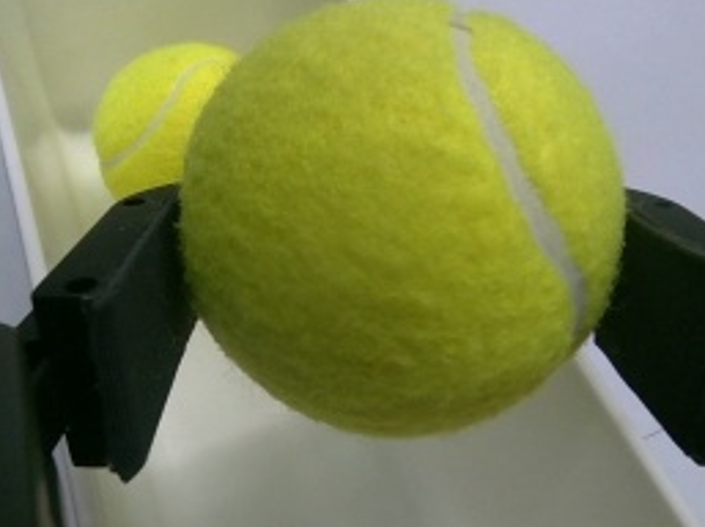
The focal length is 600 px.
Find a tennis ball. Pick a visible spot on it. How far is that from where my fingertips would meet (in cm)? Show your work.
Where the fingertips would meet: at (377, 251), depth ≈ 10.8 cm
Tennis ball: at (160, 91), depth ≈ 18.2 cm
Ahead = object depth − fingertip depth = 18.2 − 10.8 = 7.4 cm
Right of the fingertips ≈ -6.3 cm
Down from the fingertips ≈ -5.2 cm
Straight-line distance = √(ahead² + right² + down²) = √(7.4² + (-6.3)² + (-5.2)²) = 11.0 cm
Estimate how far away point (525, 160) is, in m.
0.07
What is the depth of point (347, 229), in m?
0.07
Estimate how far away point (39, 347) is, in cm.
7.6
